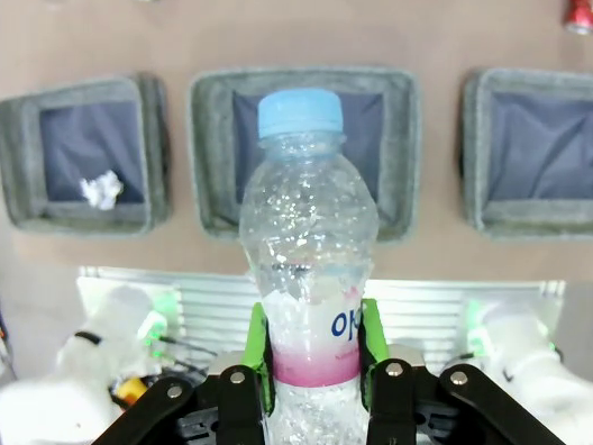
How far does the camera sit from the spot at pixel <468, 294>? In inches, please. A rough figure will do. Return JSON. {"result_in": 30}
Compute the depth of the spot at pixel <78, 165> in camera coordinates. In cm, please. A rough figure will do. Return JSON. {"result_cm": 60}
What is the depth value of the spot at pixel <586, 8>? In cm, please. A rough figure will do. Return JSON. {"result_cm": 42}
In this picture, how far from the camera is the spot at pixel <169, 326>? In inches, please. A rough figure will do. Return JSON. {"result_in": 33}
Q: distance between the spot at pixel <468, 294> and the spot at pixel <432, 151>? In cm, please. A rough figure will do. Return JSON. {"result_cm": 36}
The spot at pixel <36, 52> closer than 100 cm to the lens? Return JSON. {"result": true}
